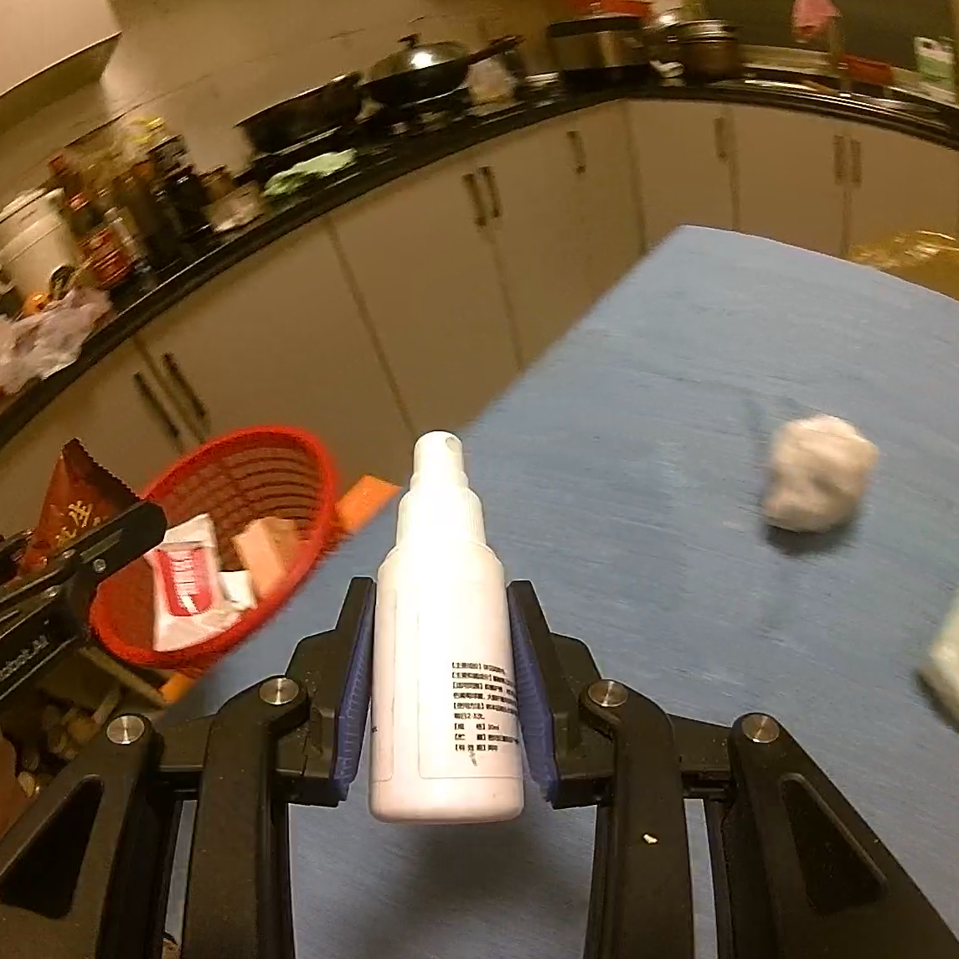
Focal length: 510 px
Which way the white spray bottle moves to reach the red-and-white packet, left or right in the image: left.
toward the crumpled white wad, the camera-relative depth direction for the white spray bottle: farther
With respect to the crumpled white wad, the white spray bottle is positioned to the left in the frame.
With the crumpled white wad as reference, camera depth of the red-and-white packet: farther.
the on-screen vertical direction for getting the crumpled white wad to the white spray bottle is down
